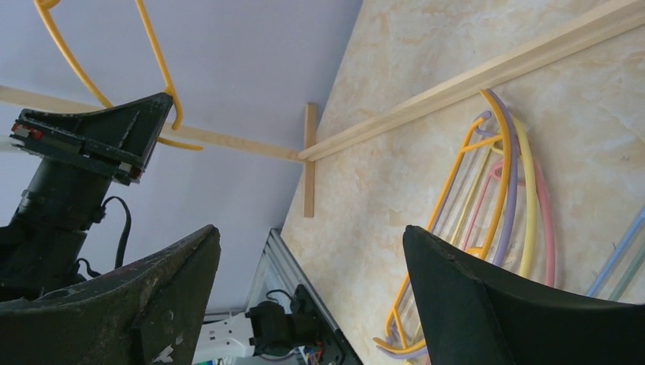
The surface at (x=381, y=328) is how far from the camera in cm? 52.9
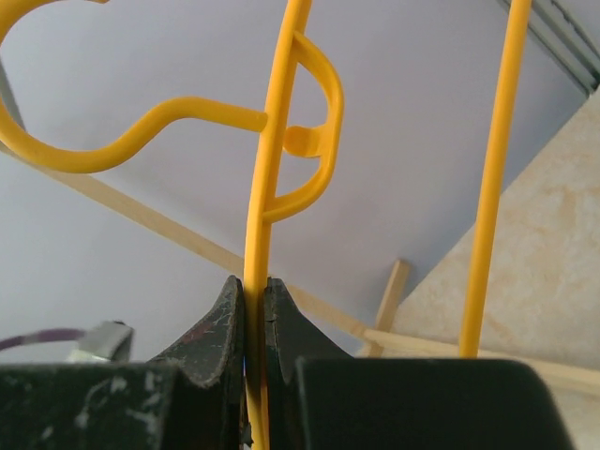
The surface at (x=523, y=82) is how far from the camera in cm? 60.4
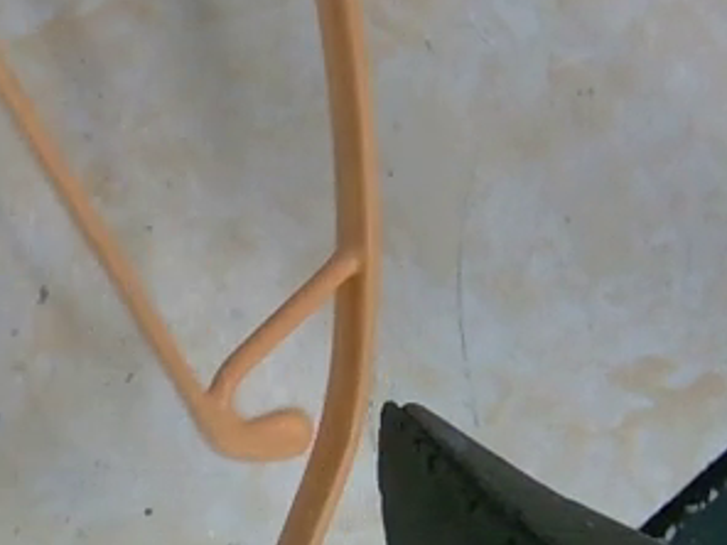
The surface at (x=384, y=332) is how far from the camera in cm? 37.3
